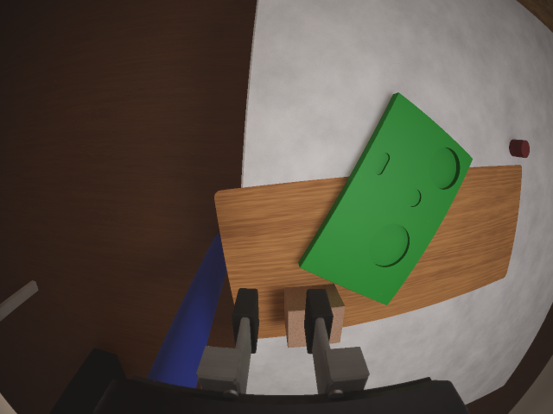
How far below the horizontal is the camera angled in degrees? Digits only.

76

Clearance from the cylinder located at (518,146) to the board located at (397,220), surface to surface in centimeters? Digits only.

10.4

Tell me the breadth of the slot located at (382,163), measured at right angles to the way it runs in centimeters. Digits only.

1.1

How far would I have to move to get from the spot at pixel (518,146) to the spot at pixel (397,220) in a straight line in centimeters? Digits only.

23.8

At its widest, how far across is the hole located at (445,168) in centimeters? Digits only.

5.1

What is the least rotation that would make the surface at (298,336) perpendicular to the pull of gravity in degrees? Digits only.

0

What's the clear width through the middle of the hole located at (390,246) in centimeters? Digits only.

5.4

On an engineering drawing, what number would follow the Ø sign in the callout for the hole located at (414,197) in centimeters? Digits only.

2.1

